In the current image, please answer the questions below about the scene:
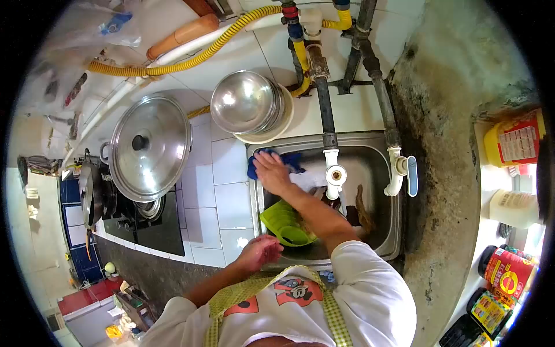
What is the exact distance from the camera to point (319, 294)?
224mm

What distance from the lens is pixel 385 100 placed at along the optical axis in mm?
242

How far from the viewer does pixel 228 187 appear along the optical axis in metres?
0.569

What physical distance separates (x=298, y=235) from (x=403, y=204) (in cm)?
36.9

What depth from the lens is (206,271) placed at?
353mm

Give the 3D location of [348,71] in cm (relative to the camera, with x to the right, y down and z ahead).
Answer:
(19.8, -31.0, 41.2)

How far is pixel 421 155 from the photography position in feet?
1.154

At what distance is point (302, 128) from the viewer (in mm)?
532

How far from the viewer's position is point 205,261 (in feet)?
1.951

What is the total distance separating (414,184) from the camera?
193mm

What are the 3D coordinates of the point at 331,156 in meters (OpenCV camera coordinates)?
(0.089, -0.040, 0.294)

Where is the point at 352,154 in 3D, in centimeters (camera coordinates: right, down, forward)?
(27.3, -9.5, 61.9)

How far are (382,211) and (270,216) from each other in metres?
0.408

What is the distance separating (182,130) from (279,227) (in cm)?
39.4

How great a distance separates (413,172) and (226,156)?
0.529m

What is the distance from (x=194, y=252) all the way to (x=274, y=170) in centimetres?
45.9

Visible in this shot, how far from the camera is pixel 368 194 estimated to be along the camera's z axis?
610 millimetres

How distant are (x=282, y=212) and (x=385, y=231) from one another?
388 mm
